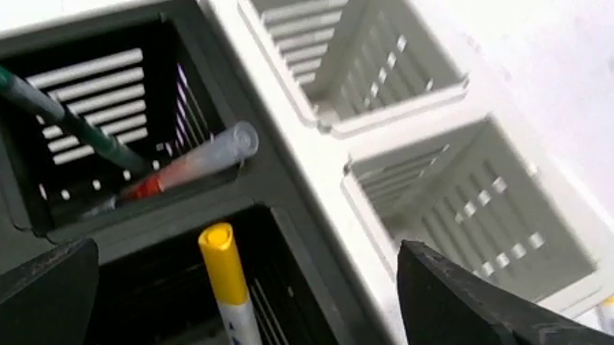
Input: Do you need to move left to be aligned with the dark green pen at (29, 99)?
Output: yes
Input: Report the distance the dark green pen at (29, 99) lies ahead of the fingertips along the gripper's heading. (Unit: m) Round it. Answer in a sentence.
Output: Ignoring sideways offset, the dark green pen at (29, 99) is ahead of the fingertips along the gripper's pointing direction by 0.08 m.
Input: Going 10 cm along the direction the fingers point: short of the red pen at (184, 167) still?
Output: no
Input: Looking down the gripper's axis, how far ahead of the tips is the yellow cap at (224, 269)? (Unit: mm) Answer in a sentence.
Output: The forward offset of the yellow cap at (224, 269) from the gripper's fingertips along the tool axis is 17 mm.
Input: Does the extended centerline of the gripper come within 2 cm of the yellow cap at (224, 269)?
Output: no
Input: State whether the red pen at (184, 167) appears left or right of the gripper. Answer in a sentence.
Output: Measured against the claw, the red pen at (184, 167) lies left.
